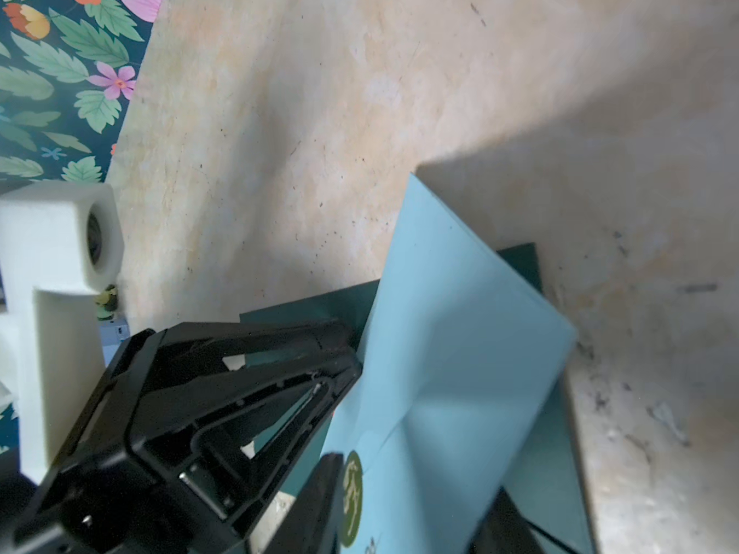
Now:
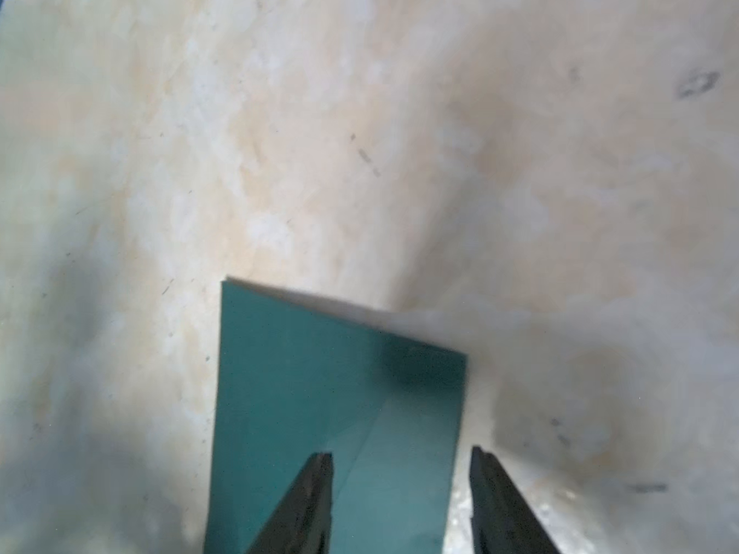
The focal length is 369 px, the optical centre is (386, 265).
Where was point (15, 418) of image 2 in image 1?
[174, 264]
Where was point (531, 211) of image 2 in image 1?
[627, 39]
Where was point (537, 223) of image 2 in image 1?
[631, 50]
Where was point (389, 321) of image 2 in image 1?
[477, 159]
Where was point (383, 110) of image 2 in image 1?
out of view
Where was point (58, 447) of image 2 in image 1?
[203, 284]
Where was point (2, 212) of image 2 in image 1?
[174, 103]
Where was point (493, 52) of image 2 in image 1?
out of view
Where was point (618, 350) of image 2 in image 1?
[690, 163]
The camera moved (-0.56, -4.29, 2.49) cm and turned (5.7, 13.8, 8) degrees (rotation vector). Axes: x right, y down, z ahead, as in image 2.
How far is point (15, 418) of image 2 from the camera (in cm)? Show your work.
In image 1: (174, 264)
Lens distortion: small, but non-square pixels can throw off triangulation
Depth ≈ 29.5 cm
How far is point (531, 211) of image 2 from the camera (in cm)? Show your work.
In image 1: (627, 39)
Lens distortion: small, but non-square pixels can throw off triangulation
Depth ≈ 9.9 cm
